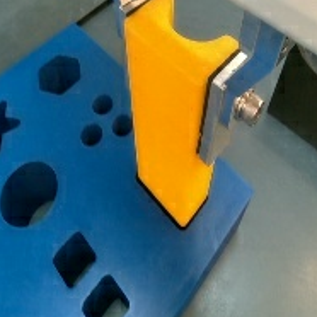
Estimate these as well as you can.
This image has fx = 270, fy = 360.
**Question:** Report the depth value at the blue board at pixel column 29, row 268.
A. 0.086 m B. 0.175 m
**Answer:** B.

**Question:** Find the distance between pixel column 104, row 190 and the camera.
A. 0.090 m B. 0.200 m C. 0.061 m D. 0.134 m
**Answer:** B.

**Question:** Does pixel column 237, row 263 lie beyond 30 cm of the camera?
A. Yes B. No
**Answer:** B.

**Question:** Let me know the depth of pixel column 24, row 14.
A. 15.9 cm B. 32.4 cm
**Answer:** B.

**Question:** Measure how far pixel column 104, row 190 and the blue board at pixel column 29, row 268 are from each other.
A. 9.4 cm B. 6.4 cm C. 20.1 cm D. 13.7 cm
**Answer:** B.

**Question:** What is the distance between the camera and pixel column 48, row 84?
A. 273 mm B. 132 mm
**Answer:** A.

